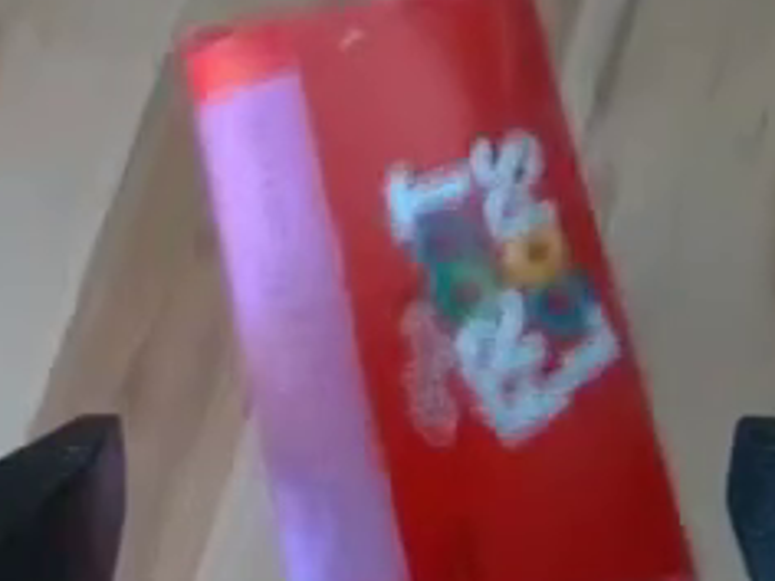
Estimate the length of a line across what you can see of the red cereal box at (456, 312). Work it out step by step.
Actual size ≈ 3.8 cm
Opposite edges: (248, 365), (608, 275)
Size in the image = √((608 - 248)² + (365 - 275)²) = 371 px
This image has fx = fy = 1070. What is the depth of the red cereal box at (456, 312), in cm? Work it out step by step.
Depth = focal length · actual size / size in the image = 1070 · 3.8 / 371 = 11.0 cm
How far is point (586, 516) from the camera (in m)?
0.105
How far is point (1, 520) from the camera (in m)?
0.078
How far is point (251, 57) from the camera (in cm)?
11.4
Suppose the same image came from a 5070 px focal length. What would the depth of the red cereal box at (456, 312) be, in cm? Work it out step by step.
Depth = focal length · actual size / size in the image = 5070 · 3.8 / 371 = 51.9 cm
